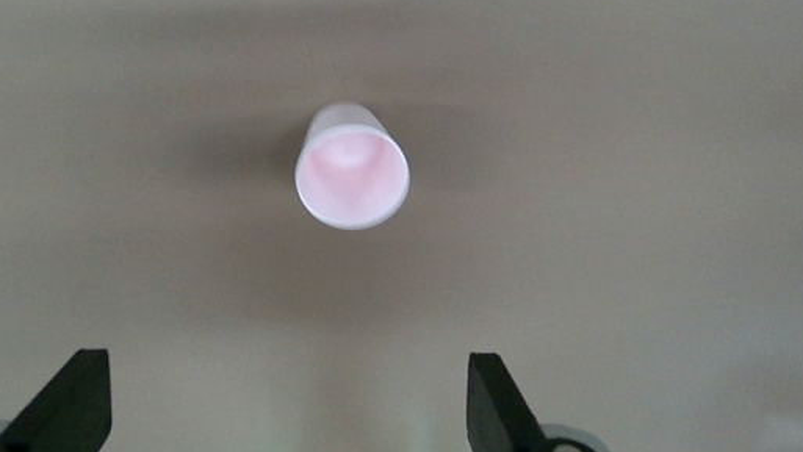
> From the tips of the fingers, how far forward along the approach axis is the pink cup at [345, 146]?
~31.5 centimeters
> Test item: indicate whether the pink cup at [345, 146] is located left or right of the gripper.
right
